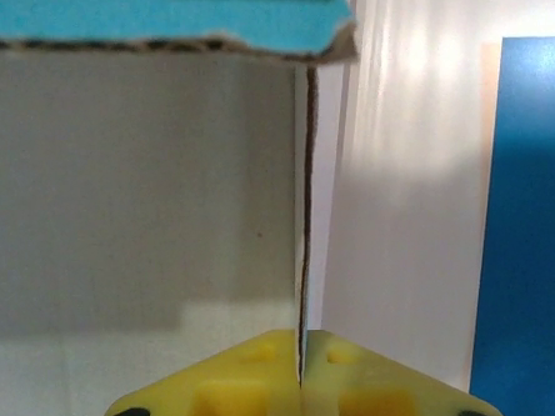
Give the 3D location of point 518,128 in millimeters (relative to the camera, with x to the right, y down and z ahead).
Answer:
(198, -65, 391)

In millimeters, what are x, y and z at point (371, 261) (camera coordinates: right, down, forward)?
(85, 48, 444)

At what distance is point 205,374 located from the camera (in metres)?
0.075

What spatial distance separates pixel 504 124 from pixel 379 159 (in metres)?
0.108

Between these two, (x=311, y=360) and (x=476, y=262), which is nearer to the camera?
(x=311, y=360)

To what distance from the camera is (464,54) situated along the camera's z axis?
408 millimetres

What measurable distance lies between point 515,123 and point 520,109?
0.47 inches

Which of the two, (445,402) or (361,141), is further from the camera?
(361,141)

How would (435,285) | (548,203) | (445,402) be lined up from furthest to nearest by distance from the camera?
(435,285), (548,203), (445,402)

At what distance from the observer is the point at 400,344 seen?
0.433 metres

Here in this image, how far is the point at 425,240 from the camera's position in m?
0.423

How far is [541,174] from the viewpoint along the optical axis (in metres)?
0.384

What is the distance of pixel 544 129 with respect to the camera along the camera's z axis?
38.3 cm

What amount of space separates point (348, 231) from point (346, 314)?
7.5 cm

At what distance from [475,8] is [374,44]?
91 millimetres

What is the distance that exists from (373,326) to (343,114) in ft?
0.640

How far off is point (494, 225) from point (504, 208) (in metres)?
0.016

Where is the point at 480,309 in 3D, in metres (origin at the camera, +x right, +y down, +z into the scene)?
(0.169, 0.084, 0.405)

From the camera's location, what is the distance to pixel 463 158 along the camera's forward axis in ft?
1.344

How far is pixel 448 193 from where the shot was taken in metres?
0.415

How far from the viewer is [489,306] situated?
402 millimetres

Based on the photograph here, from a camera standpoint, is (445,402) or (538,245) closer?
(445,402)

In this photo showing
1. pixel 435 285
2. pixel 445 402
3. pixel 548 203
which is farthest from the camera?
pixel 435 285
